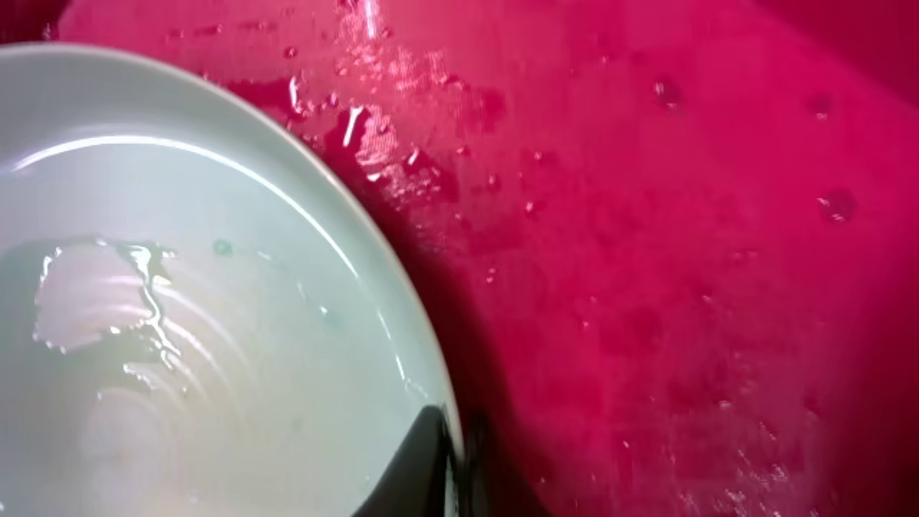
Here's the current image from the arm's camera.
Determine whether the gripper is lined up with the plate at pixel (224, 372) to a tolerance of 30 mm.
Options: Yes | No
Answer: No
